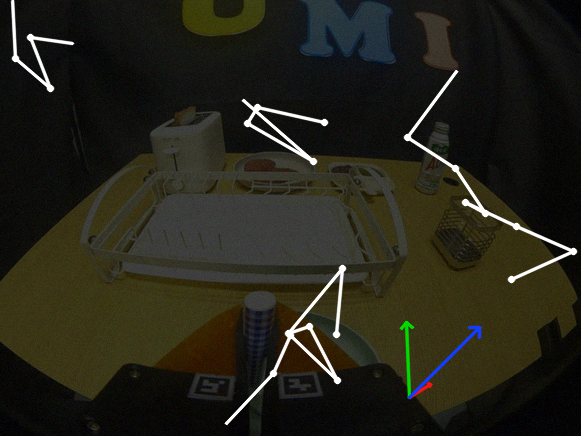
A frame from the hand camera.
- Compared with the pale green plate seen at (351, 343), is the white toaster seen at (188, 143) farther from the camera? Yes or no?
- Yes
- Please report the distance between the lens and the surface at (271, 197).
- Approx. 20.9 inches
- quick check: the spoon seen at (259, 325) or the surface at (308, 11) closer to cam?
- The spoon seen at (259, 325)
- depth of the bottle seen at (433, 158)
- Approx. 21.7 inches
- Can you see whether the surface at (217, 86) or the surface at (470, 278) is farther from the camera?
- The surface at (217, 86)
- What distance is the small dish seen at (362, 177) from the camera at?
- Approx. 25.1 inches
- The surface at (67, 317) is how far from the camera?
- Approx. 9.0 inches
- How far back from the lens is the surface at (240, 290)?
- Approx. 12.9 inches
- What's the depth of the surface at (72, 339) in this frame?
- Approx. 8.0 inches
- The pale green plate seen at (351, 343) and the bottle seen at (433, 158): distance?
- Approx. 20.5 inches
